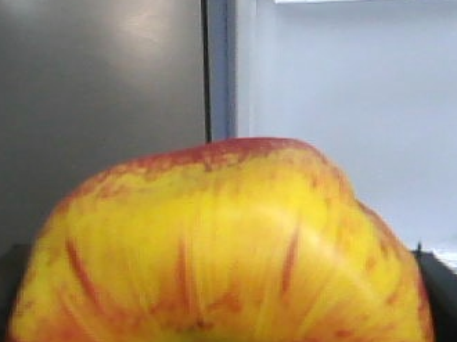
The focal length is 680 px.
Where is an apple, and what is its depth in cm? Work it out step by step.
Location: (219, 321)
Endpoints: (14, 309), (428, 309)
Span in pixels = 428 - 14 = 414 px
Real span ~ 5.6 cm
Distance from the camera = focal length * real span / span in pixels = 680 * 5.6 / 414 = 9.2 cm
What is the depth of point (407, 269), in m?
0.097
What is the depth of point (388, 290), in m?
0.090
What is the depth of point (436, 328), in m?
0.094
